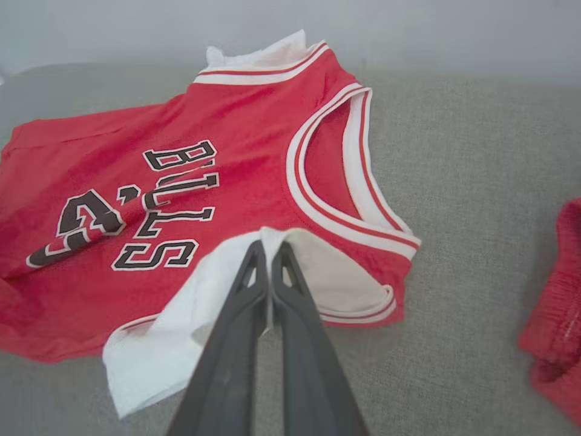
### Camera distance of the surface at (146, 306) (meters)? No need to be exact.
~0.20 m

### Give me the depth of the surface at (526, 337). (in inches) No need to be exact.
~6 in

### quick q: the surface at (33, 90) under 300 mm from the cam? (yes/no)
no

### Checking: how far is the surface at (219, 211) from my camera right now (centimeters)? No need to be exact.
~22 cm

